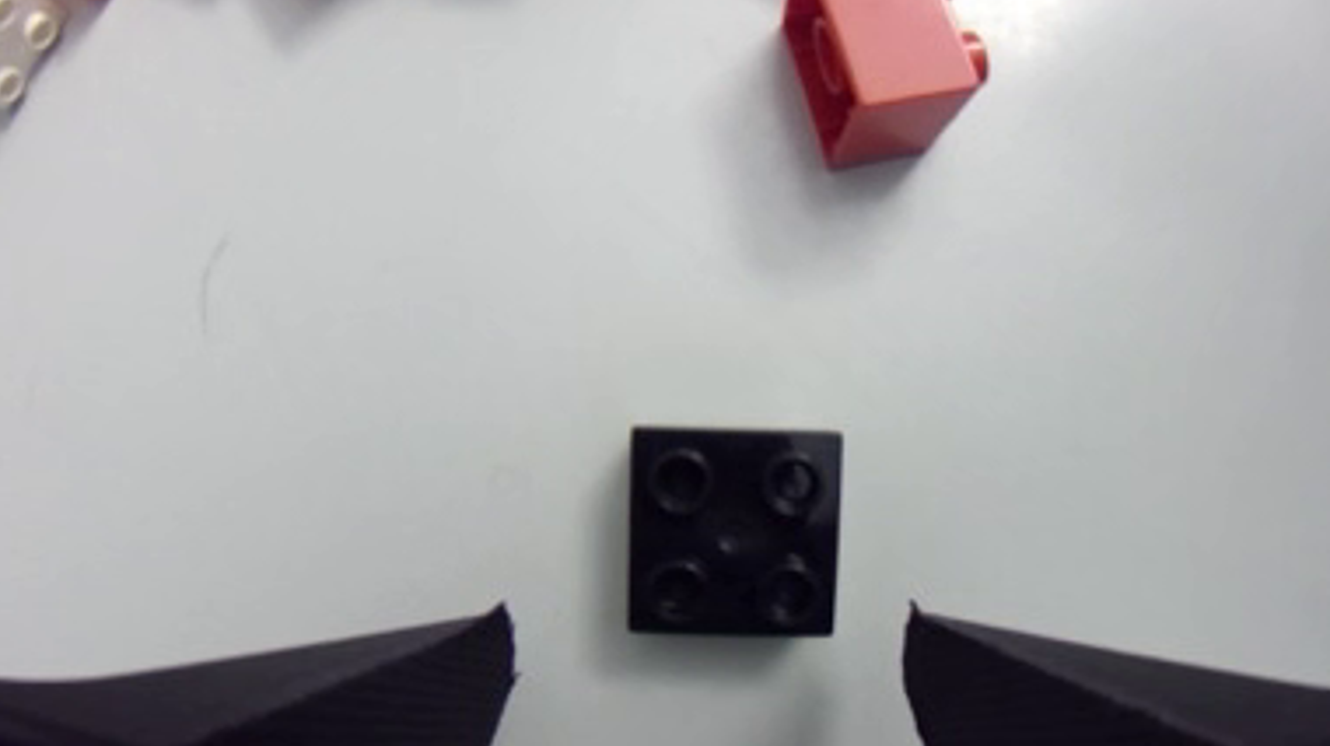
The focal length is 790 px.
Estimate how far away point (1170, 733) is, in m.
0.049
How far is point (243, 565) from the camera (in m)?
0.136
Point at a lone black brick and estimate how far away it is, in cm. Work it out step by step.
Pixel: (736, 530)
Edges: (631, 530), (837, 536)
Span in pixels = √((837 - 631)² + (536 - 530)²) = 206 px
True span ≈ 3.1 cm
Depth = focal length · true span / span in pixels = 790 · 3.1 / 206 = 11.9 cm
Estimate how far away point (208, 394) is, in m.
0.136
